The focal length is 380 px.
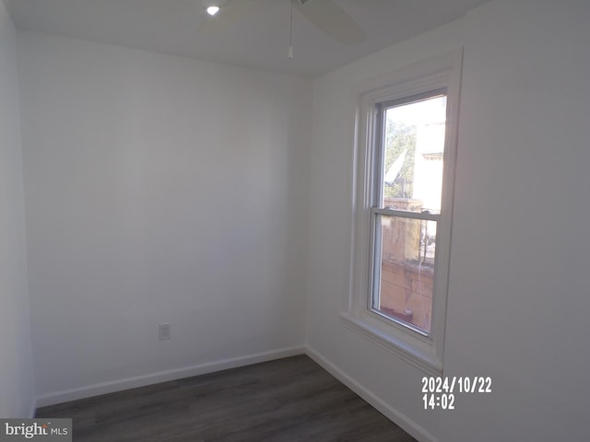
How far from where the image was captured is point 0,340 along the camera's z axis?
1.68 m

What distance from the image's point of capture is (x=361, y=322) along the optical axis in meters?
2.85

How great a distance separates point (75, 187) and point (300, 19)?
71.6 inches

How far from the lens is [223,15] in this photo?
1586mm

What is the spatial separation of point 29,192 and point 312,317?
7.82 feet

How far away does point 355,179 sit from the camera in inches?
114

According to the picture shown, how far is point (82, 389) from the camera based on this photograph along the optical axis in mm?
2672

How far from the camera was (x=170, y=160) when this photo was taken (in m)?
2.84

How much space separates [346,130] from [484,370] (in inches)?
74.2

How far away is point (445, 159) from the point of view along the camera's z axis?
6.98 ft

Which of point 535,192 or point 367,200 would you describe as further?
point 367,200

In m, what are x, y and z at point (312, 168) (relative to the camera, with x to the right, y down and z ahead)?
(0.15, -0.48, 3.40)

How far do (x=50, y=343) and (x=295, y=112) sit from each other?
2.55 meters

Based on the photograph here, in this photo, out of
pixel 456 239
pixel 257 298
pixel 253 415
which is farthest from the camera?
pixel 257 298

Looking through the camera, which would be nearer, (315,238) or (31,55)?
(31,55)

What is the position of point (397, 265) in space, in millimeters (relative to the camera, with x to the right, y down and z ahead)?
(725, 316, 2670)

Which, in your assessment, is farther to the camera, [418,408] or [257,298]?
[257,298]

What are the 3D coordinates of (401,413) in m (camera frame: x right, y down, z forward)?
(0.69, 1.26, 2.46)

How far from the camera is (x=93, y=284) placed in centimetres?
266

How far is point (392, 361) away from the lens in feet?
8.32

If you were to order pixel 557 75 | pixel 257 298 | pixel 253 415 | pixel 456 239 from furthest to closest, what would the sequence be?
pixel 257 298 → pixel 253 415 → pixel 456 239 → pixel 557 75

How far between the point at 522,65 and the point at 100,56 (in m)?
2.54

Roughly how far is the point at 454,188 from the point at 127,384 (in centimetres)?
264
